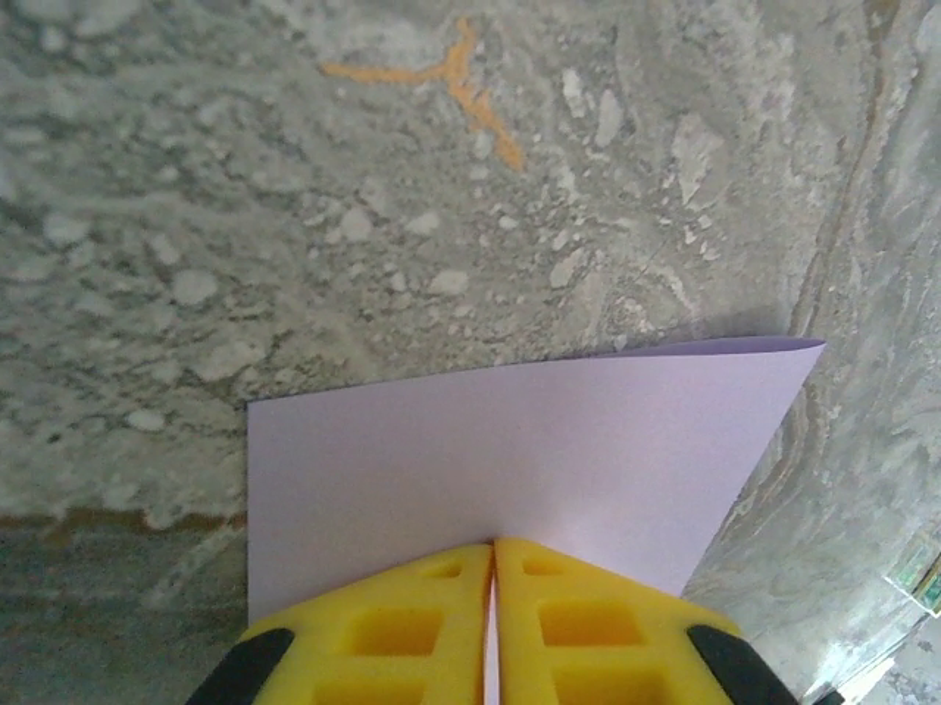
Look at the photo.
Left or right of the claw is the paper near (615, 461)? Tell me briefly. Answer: The paper near (615, 461) is positioned to the gripper's right.
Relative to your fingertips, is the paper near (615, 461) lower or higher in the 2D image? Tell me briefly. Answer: In the 2D image, the paper near (615, 461) appears higher than the fingertips.
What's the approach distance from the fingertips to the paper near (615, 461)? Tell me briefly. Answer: Along the tool axis, the paper near (615, 461) sits beyond the tool tip by 0.009 meters.
